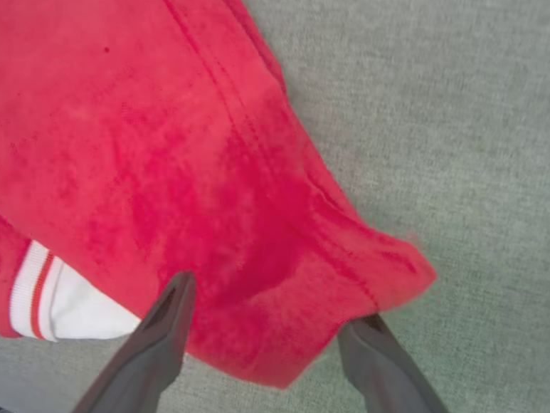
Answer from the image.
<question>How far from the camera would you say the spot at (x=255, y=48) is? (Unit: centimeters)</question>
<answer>13cm</answer>
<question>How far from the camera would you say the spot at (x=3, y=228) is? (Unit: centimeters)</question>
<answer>15cm</answer>
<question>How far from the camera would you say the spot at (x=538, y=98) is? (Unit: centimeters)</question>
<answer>12cm</answer>
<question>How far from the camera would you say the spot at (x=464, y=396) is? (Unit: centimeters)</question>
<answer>12cm</answer>
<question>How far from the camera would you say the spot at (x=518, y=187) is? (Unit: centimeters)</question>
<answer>12cm</answer>
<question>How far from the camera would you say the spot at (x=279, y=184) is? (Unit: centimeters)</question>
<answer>12cm</answer>
